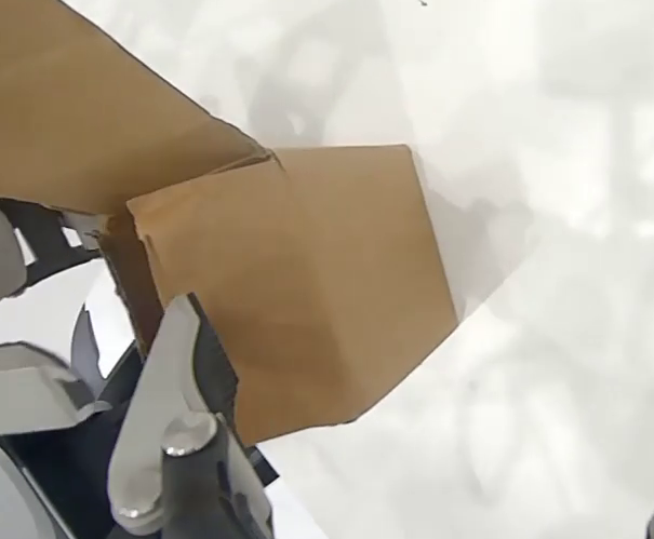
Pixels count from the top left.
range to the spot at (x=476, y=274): 20 cm.
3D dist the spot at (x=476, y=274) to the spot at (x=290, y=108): 11 cm.
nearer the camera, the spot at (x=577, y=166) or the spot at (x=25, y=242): The spot at (x=577, y=166).
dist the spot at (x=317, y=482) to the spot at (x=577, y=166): 21 cm.
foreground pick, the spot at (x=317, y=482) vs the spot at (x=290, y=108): The spot at (x=290, y=108).
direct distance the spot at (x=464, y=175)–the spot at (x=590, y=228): 5 cm.
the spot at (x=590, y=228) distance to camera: 17 cm.
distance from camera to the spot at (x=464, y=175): 19 cm.
